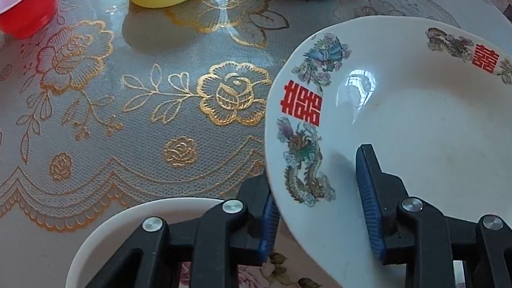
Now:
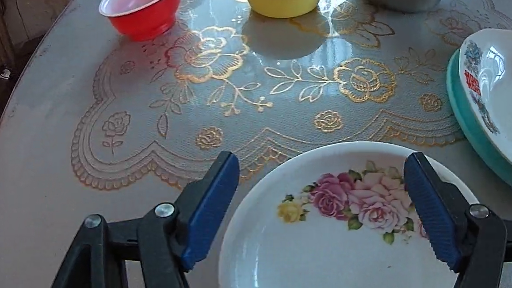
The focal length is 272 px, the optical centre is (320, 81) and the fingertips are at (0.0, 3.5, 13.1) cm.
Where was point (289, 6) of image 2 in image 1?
out of view
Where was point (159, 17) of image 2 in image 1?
[37, 10]
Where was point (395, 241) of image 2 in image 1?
out of view
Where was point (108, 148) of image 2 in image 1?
out of view
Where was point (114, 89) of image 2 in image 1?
out of view
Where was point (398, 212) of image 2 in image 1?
[256, 281]
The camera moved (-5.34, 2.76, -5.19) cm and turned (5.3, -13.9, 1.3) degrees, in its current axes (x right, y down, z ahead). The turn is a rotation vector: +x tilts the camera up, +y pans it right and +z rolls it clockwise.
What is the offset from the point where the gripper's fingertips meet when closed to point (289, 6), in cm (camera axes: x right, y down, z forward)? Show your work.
Same point in image 1: out of view, so can't triangulate
Depth: about 28.2 cm
Right of the camera: about -3.3 cm
Down from the camera: about -8.0 cm
Offset = (right, down, depth) - fingertips = (-3.3, -8.0, 28.2) - (0.0, 3.5, 13.1) = (-3.3, -11.5, 15.1) cm
Between the fingers? no
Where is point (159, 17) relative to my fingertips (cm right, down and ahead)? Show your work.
Same point in image 1: (37, 10)
Lens distortion: too large to triangulate
Depth: about 25.3 cm
Right of the camera: about -17.6 cm
Down from the camera: about -7.0 cm
Offset = (right, down, depth) - fingertips = (-17.6, -7.0, 25.3) - (0.0, 3.5, 13.1) = (-17.6, -10.5, 12.2) cm
Between the fingers? no
